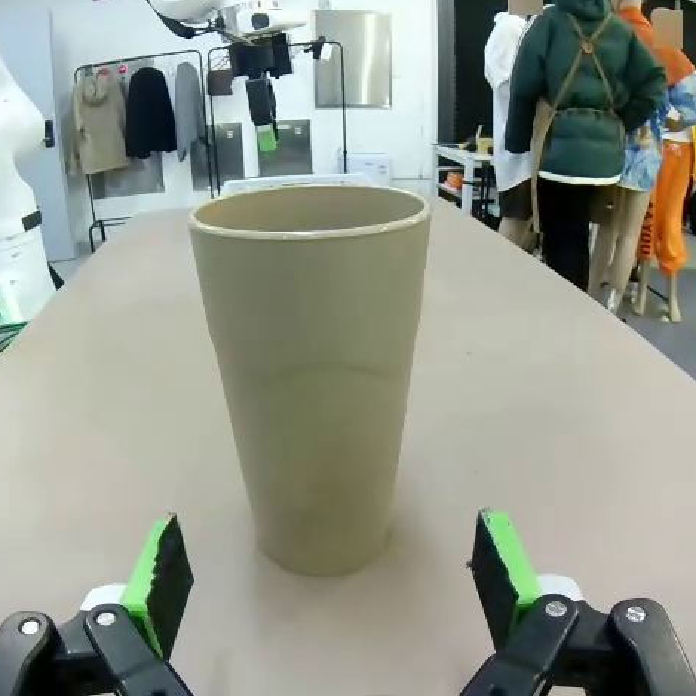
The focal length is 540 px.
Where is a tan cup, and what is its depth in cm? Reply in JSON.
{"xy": [309, 269], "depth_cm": 15.6}
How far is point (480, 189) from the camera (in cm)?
293.1
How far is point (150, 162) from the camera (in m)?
3.877
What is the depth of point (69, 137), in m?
3.605
